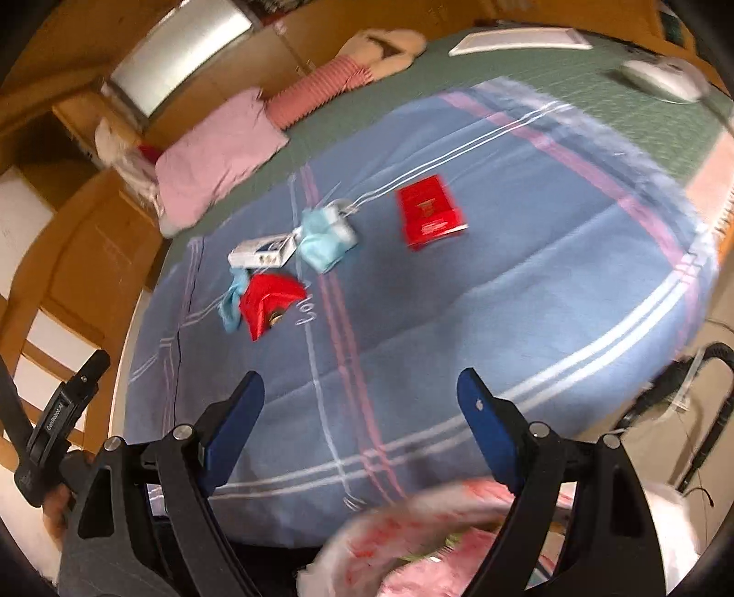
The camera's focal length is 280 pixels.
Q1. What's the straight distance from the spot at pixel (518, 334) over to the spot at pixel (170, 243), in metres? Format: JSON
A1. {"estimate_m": 1.21}

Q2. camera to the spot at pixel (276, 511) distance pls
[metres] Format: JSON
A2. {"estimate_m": 0.21}

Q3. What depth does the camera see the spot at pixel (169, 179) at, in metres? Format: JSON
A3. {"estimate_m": 0.78}

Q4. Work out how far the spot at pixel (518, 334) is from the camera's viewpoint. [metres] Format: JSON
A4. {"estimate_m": 0.20}

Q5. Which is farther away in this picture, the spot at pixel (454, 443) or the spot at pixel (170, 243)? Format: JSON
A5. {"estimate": "spot at pixel (170, 243)"}

